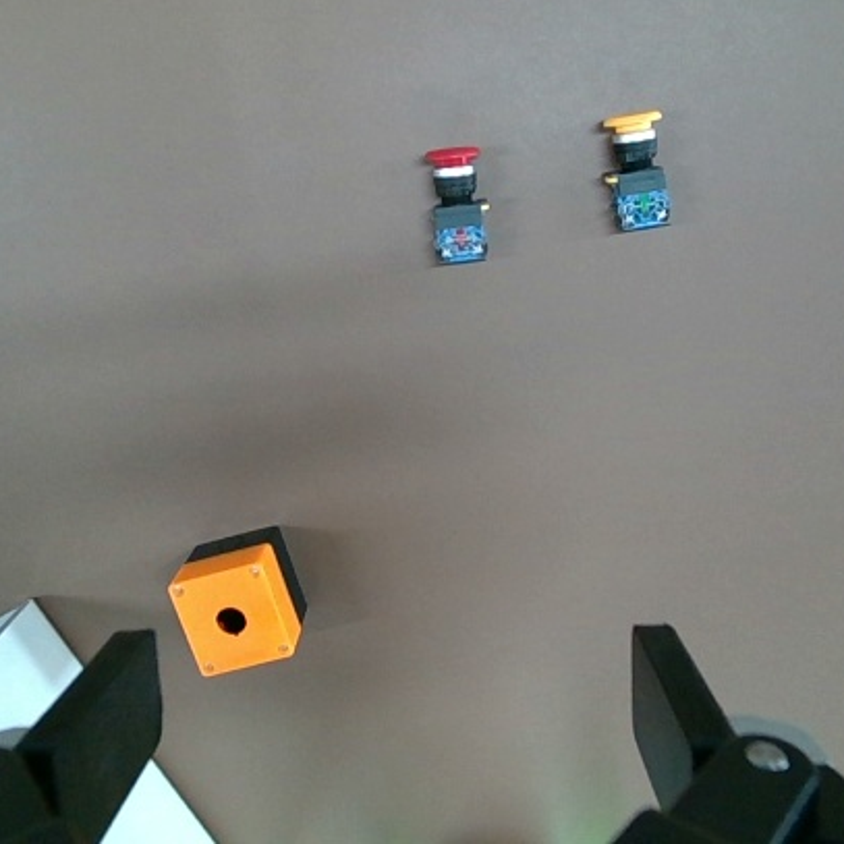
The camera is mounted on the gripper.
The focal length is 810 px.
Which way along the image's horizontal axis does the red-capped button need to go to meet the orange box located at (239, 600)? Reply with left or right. Left.
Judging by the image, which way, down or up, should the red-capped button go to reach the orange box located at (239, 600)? Down.
